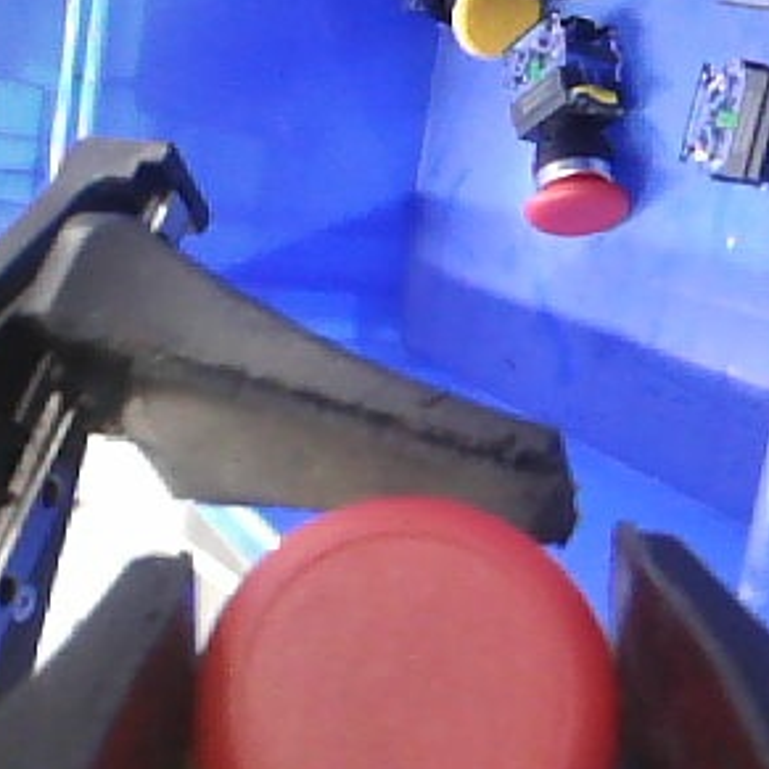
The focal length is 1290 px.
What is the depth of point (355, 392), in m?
0.17
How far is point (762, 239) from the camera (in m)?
0.40
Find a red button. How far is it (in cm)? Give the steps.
Location: (585, 204)
Endpoints: (527, 215), (628, 195)
Apparent size = √((628 − 527)² + (215 − 195)²) = 103 px
Real size ≈ 3.7 cm
Distance = focal length × real size / apparent size = 1290 × 3.7 / 103 = 46.3 cm
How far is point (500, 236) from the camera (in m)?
0.54
